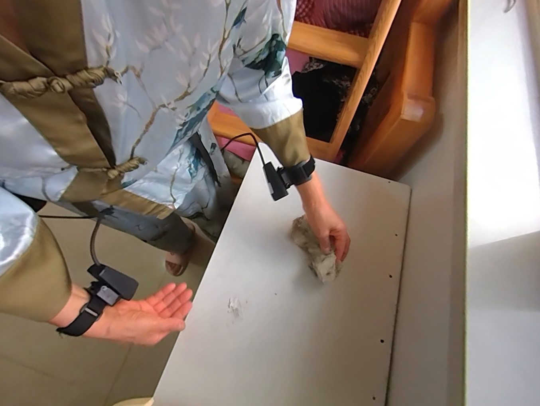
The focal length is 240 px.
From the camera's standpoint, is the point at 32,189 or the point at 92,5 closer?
the point at 92,5

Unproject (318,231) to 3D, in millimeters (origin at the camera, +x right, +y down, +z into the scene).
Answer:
(91, 53, 458)

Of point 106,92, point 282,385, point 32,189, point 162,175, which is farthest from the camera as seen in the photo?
point 282,385

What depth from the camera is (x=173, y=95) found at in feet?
0.780

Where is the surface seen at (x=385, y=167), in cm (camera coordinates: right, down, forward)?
(30.3, -9.4, 64.3)

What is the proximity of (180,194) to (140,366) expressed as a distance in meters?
1.003

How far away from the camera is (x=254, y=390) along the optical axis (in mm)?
438

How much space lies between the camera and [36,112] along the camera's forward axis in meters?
0.197

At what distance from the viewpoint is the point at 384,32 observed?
445 millimetres

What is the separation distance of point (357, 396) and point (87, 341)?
1.138m

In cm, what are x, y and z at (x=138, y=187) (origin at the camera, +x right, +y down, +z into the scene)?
(-20.7, -2.5, 38.6)

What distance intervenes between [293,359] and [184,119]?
1.499 feet

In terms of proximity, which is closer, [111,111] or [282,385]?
[111,111]

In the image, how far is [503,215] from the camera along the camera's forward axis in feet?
1.509

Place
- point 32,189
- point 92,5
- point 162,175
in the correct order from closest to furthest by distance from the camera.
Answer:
point 92,5 → point 32,189 → point 162,175

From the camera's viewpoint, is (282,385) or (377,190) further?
(377,190)

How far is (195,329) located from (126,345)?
33.51 inches

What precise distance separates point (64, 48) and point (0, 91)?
5.8 cm

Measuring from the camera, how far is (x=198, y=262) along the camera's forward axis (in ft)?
3.872

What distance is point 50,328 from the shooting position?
3.481 feet

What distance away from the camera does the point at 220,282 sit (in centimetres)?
51.0

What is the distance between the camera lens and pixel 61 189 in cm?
29.7

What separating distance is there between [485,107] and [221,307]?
2.469ft
